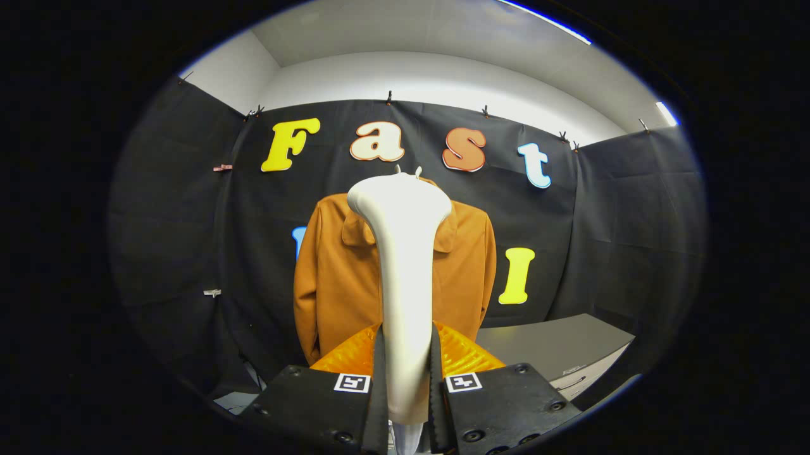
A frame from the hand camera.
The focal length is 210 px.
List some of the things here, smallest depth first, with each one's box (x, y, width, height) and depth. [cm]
1. brown jacket: [294, 193, 202, 172]; 38.2 cm
2. black curtain: [222, 100, 354, 277]; 73.5 cm
3. yellow letter: [261, 118, 59, 54]; 75.3 cm
4. yellow letter: [350, 121, 54, 41]; 80.6 cm
5. blue letter: [518, 143, 33, 45]; 83.8 cm
6. yellow letter: [499, 248, 36, 57]; 85.3 cm

